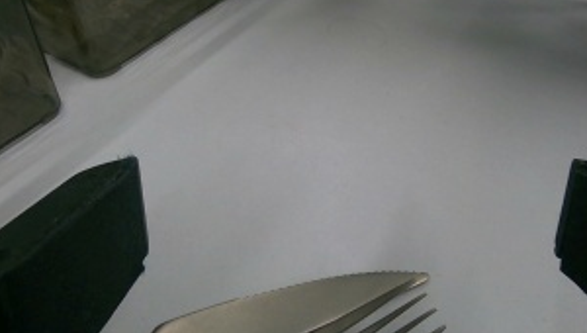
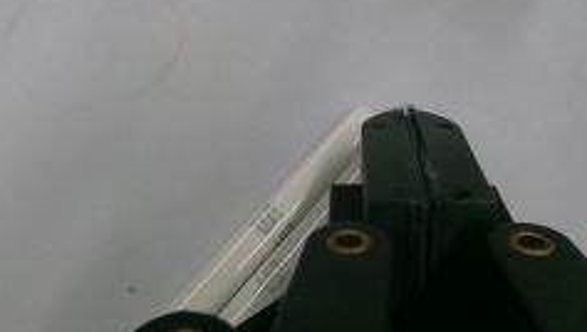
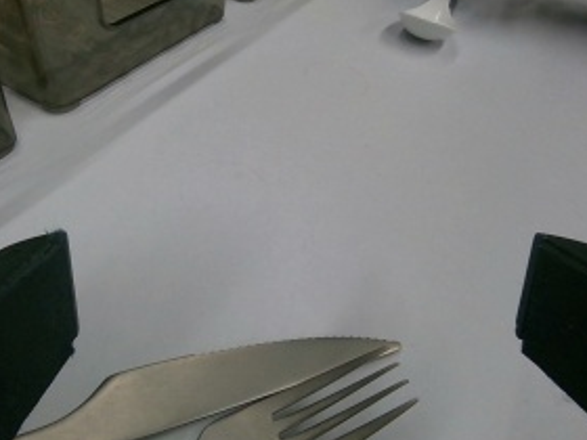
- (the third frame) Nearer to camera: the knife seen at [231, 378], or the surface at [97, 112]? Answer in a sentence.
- In the comparison between the knife seen at [231, 378] and the surface at [97, 112], the closer to the camera is the knife seen at [231, 378].
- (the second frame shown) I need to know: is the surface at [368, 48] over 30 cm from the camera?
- No
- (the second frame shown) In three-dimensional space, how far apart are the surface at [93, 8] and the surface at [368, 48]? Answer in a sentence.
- The segment joining the surface at [93, 8] and the surface at [368, 48] has a length of 6.8 cm.
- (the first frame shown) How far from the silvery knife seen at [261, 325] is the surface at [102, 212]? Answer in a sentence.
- Measured point to point, the surface at [102, 212] and the silvery knife seen at [261, 325] are 8.8 cm apart.
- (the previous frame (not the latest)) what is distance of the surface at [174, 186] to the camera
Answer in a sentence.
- The surface at [174, 186] lies at roughly 11.4 cm from the camera.
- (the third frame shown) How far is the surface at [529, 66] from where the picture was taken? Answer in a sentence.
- The estimated depth of the surface at [529, 66] from the camera is 33.7 cm.
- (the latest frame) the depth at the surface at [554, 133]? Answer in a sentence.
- From the lens, the surface at [554, 133] is about 28.1 cm away.
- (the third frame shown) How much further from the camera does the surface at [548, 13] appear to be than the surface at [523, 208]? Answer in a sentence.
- The distance from the camera to the surface at [548, 13] minus the distance to the surface at [523, 208] comes out to 18.0 cm.
